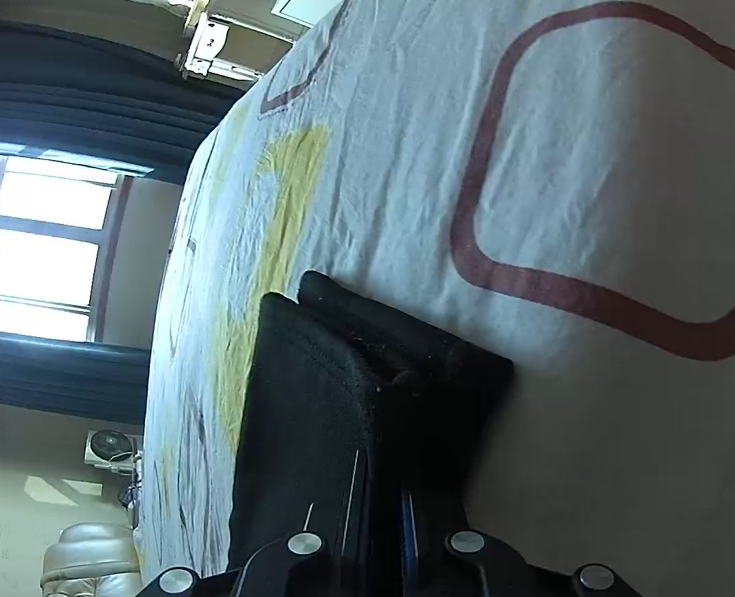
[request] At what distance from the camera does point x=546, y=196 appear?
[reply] 110 mm.
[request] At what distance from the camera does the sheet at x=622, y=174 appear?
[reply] 91 mm.
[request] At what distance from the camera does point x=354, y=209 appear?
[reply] 206 mm.
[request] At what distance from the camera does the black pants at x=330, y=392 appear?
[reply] 153 mm.
